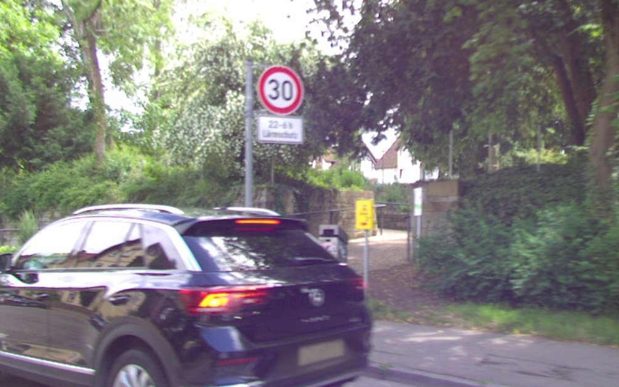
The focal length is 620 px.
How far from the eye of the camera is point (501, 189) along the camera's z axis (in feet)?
35.8

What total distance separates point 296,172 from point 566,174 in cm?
959

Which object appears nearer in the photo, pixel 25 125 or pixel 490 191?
pixel 490 191

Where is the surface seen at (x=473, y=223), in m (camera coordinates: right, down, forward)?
(2.64, 0.46, 9.75)

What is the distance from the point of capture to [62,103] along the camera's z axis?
72.8ft

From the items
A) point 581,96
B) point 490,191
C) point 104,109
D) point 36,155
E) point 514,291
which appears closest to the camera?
point 514,291

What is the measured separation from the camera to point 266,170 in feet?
49.6

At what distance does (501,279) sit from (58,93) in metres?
17.9

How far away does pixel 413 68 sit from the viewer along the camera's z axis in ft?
35.7

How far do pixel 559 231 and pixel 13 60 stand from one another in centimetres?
1956

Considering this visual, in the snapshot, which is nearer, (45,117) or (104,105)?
(104,105)

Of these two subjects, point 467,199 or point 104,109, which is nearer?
point 467,199

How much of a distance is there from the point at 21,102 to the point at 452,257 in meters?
15.8

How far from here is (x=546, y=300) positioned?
7937 millimetres

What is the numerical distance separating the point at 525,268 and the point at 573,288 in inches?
25.3

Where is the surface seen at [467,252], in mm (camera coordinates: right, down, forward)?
(2236, 820, 8614)

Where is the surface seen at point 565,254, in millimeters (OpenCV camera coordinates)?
(3266, 755, 7693)

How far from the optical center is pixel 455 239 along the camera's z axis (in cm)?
1023

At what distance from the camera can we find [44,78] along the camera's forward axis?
71.2ft

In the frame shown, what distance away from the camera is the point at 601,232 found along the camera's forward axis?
7.83m

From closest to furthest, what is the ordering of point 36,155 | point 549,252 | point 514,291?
point 549,252 → point 514,291 → point 36,155

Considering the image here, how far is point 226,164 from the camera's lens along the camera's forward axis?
52.1 ft

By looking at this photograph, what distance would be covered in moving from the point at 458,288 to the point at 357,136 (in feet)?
14.4
